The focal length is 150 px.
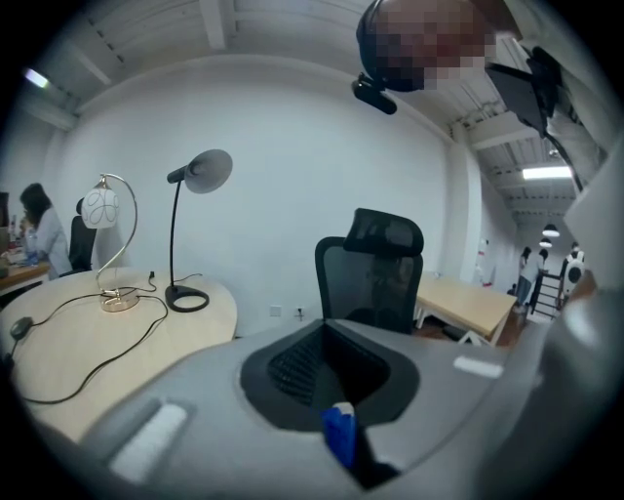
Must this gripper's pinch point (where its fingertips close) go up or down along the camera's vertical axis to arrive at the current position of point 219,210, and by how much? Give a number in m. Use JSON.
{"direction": "up", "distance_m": 0.308}

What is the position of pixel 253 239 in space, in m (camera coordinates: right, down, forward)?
(-0.398, -0.062, 0.929)

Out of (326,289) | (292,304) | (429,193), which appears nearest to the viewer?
(326,289)

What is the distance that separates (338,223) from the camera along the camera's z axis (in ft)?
3.46

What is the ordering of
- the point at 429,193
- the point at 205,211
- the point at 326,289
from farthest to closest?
the point at 429,193 → the point at 205,211 → the point at 326,289

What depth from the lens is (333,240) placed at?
490mm

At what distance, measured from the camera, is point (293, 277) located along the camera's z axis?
1021 mm

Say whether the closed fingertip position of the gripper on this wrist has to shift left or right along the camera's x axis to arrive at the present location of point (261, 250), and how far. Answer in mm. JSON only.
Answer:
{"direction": "left", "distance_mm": 358}

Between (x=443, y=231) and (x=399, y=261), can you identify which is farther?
(x=443, y=231)

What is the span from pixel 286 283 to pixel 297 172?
0.78 metres

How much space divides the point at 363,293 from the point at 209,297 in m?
0.56

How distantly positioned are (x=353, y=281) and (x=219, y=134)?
1257 mm

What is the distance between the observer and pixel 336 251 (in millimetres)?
488

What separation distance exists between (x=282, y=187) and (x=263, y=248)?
0.42 m

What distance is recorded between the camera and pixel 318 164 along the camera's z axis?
968mm

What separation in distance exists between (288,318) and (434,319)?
194.0 cm

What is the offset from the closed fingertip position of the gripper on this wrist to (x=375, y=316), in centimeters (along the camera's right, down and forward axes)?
(22.9, 20.8, 40.5)

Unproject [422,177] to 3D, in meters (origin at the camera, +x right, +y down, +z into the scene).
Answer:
(1.099, -0.730, 1.207)

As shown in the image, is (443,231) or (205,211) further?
(443,231)

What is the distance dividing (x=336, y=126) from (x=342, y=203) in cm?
63.8

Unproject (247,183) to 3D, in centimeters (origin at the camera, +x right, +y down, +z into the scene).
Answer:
(-44.4, -43.7, 87.5)

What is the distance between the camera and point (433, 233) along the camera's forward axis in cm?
131.8

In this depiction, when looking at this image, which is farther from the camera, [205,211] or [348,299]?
[205,211]

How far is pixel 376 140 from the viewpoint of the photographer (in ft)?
3.42

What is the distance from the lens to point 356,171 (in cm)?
104.0

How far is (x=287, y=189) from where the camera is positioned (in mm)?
944

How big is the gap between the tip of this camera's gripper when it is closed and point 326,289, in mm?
385
